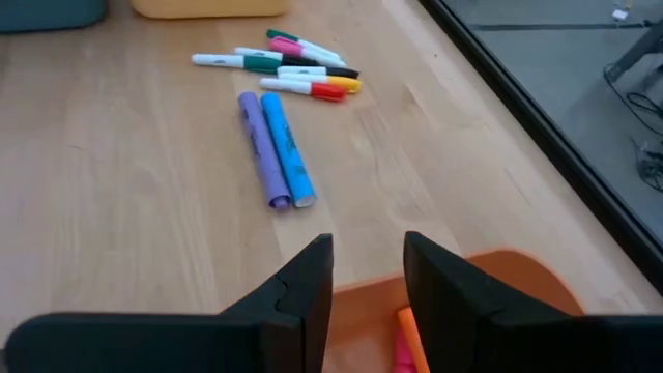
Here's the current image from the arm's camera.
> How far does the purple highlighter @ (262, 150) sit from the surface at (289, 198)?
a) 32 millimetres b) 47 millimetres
b)
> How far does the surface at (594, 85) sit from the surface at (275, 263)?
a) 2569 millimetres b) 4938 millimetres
a)
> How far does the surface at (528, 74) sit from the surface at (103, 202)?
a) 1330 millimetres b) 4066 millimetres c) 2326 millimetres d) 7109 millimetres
c)
